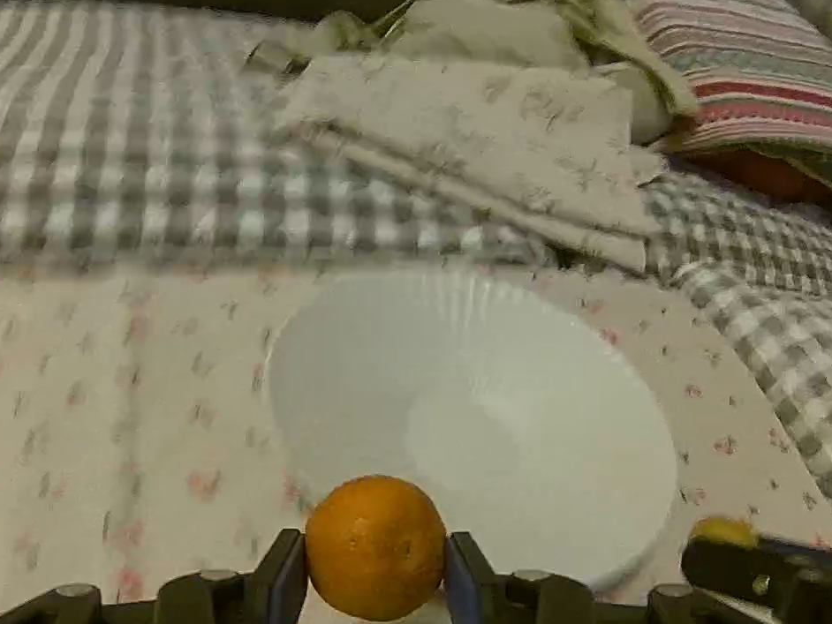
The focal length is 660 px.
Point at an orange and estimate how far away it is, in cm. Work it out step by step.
Position in the image: (377, 532)
Edge pixels: (375, 477), (375, 620)
Apparent span = 620 - 477 = 143 px
Actual span ≈ 3.3 cm
Depth = focal length * actual span / apparent span = 660 * 3.3 / 143 = 15.2 cm
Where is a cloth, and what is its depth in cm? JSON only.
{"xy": [534, 150], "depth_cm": 53.7}
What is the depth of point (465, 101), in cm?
56.1
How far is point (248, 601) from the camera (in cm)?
10.9
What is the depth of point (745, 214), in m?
0.588
